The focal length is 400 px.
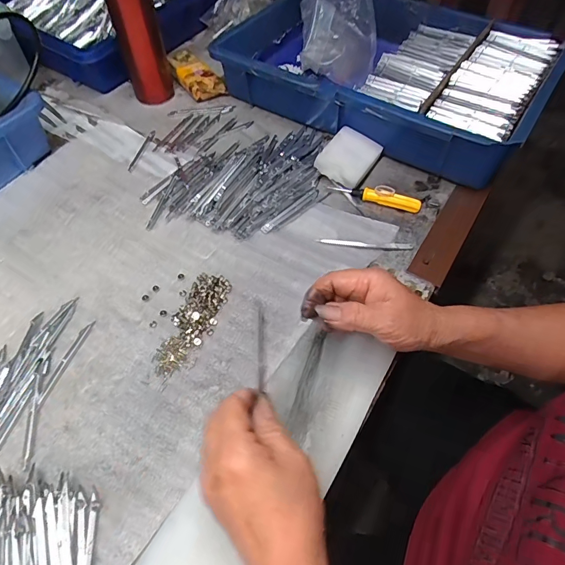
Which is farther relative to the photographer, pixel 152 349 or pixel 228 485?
pixel 152 349

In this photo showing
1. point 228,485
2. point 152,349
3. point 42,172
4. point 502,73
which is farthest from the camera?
point 42,172

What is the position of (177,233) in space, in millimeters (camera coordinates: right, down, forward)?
(-121, -56, 462)

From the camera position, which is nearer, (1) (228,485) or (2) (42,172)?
(1) (228,485)

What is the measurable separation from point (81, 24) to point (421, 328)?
2.045 ft

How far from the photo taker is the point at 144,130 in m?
0.570

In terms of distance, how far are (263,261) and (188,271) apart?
8.2 cm

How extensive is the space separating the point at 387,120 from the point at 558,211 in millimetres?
992

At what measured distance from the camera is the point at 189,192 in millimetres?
484

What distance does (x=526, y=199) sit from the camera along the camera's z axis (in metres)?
1.132

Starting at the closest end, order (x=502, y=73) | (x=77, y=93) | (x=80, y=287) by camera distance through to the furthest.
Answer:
(x=80, y=287) → (x=502, y=73) → (x=77, y=93)

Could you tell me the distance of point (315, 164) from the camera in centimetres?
49.3

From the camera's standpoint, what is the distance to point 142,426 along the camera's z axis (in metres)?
0.347

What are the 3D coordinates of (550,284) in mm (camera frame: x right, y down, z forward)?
(714, 6, 1047)

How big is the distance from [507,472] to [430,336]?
0.108 metres

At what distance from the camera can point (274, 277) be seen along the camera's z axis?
0.422 metres

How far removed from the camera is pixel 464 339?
1.043 ft

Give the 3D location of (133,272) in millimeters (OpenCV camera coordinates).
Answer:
(-160, -11, 437)

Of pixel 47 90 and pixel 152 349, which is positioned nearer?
pixel 152 349

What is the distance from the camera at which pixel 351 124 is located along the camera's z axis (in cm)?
50.6

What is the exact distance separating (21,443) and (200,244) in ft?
0.805

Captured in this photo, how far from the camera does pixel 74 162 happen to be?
0.527 metres

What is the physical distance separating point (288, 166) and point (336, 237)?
0.394 ft
